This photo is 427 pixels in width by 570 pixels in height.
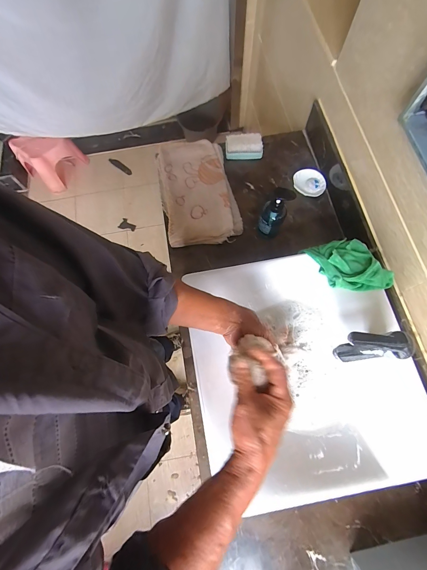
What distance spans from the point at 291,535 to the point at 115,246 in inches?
27.03

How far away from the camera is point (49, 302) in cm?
20.8

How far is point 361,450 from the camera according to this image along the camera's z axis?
1.711 ft

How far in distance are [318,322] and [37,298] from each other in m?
0.583

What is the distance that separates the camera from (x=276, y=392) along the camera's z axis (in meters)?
0.350

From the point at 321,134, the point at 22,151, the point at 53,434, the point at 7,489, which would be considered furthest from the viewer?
the point at 22,151

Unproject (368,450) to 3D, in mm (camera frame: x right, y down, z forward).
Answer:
(304, 323, 520)

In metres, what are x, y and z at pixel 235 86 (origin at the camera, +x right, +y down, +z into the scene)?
(0.162, -1.432, 1.920)

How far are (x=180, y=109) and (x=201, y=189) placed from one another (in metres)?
1.504

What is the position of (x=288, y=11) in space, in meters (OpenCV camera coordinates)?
(0.380, -1.390, 1.355)

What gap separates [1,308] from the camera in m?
0.170

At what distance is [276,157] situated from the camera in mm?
930

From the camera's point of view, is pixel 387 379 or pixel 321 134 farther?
pixel 321 134

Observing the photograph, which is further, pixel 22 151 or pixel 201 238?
pixel 22 151

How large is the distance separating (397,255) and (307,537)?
651mm

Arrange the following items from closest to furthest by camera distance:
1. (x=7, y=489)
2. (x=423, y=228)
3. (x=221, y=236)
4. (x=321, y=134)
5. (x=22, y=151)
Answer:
(x=7, y=489) → (x=423, y=228) → (x=221, y=236) → (x=321, y=134) → (x=22, y=151)

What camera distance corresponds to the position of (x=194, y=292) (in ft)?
1.509

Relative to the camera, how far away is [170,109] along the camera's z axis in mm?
1930

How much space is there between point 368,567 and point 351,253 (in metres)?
0.630

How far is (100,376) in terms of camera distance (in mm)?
222

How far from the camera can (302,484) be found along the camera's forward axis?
49.3cm

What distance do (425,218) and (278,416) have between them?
1.577 feet

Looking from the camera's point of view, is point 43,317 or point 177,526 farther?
point 177,526
